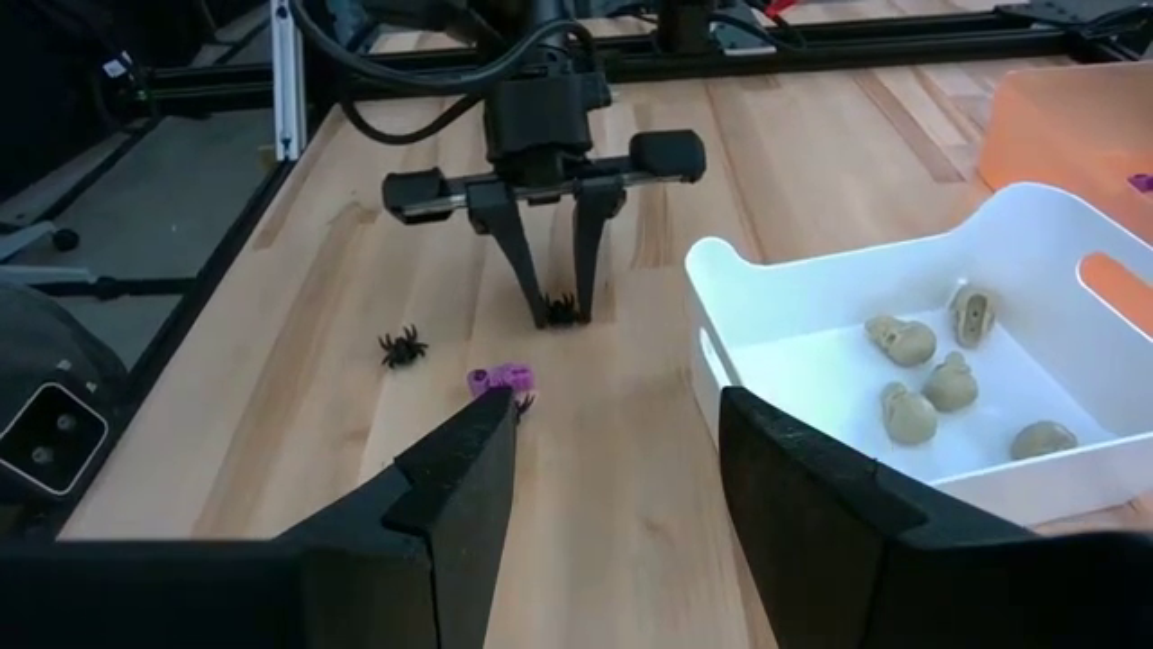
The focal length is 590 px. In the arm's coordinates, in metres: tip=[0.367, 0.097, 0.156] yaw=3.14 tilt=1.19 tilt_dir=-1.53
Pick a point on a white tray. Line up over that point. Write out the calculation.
White tray: at (820, 287)
Spot straight below the gripper: below the image
Gap right in the image ≈ 0.106 m
Gap up in the image ≈ 0.170 m
Image right, in the arm's axes = (cos(yaw), sin(yaw)) = (cos(3.14), sin(3.14)) = (-1.000, 0.002)
Image up, in the arm's axes = (-sin(yaw), cos(yaw)) = (-0.002, -1.000)
Move = gap right × image right + gap up × image up = 0.106 × (-1.000, 0.002) + 0.170 × (-0.002, -1.000) = (-0.106, -0.170) m
Target = tip + move = (0.367, 0.097) + (-0.106, -0.170) = (0.261, -0.073) m
Length of the move = √((-0.106)² + (-0.170)²) = 0.200 m
Lined up before the move (within 0.02 m)? 0.200 ≥ 0.02, so no
